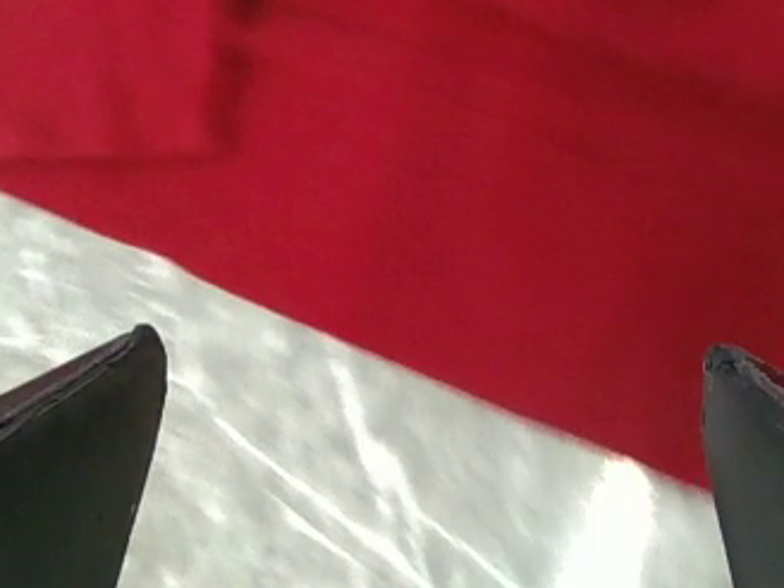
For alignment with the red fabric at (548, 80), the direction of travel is right.
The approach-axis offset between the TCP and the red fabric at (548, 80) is 0.191 metres.
